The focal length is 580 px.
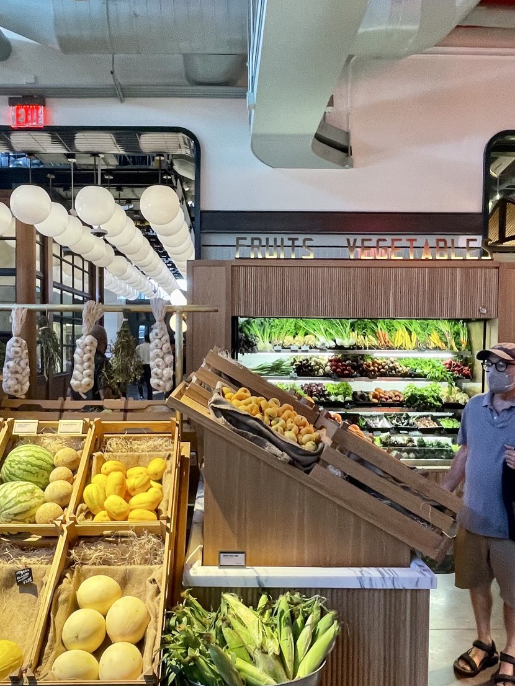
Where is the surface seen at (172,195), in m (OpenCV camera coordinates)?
(-0.66, -1.15, 4.55)

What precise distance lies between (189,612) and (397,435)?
3778 mm

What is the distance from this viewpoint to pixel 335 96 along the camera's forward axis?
5737 mm

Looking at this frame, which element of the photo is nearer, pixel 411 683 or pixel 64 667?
pixel 64 667

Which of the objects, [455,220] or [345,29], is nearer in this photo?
[345,29]

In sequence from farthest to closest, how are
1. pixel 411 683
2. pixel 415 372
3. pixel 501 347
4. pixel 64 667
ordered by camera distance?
pixel 415 372, pixel 501 347, pixel 411 683, pixel 64 667

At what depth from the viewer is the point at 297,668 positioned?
75.3 inches

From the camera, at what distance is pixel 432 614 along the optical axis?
3.82 metres

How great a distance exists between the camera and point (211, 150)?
5.72m

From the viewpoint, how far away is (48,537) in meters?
2.34

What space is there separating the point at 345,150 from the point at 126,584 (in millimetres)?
4639

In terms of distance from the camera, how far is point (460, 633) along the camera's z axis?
3582mm

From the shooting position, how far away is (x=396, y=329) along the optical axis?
5.69 m

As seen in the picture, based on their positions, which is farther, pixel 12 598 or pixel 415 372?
pixel 415 372

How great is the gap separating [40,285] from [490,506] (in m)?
7.64

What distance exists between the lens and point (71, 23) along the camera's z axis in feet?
14.0

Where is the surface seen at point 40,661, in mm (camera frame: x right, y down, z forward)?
(-732, 1073, 1897)

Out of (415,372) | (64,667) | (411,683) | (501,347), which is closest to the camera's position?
(64,667)

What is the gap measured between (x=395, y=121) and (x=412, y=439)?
3.06m

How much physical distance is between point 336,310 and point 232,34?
232 cm

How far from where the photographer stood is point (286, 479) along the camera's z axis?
7.81 feet

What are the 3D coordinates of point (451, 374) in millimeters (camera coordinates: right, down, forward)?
(1822, 301, 5522)

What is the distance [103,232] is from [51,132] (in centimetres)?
368
